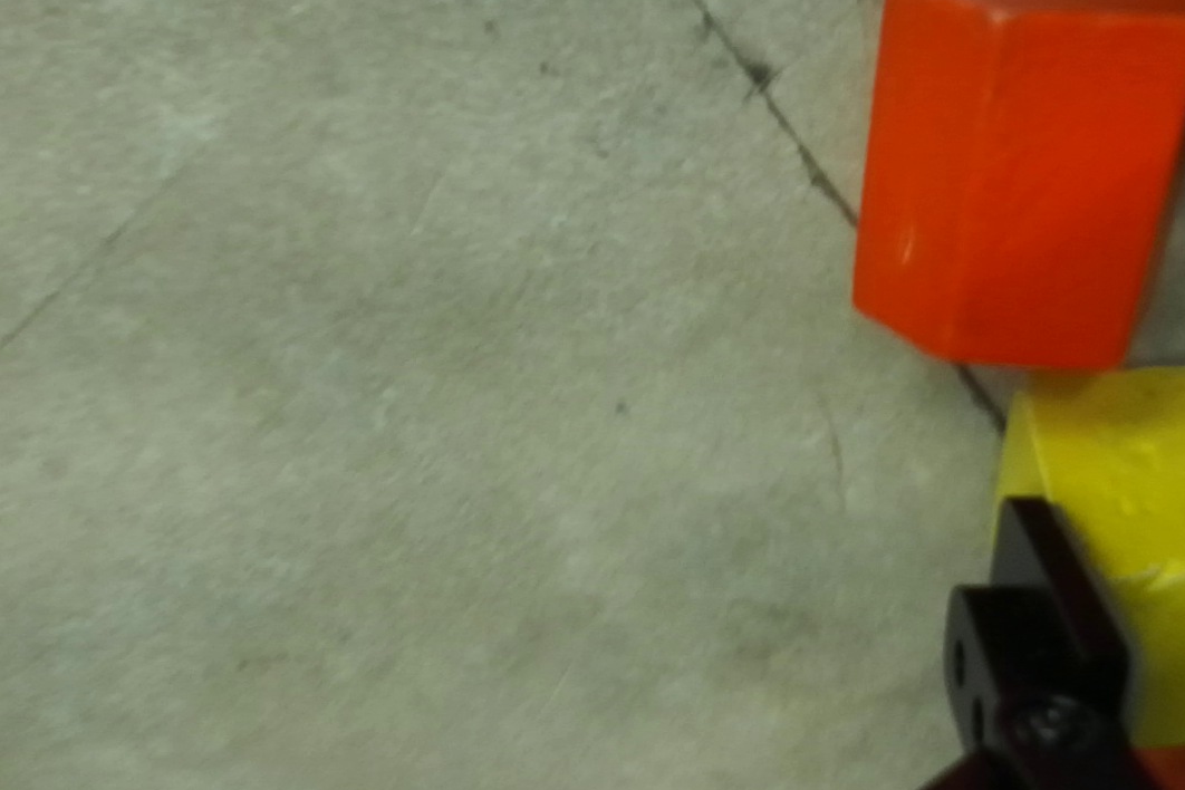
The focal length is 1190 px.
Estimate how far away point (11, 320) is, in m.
0.19
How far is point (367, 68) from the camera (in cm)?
16.2
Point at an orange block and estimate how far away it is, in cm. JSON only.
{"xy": [1038, 48], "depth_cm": 12.4}
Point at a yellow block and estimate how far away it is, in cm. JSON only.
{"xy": [1178, 458], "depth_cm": 16.5}
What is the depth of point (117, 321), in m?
0.19
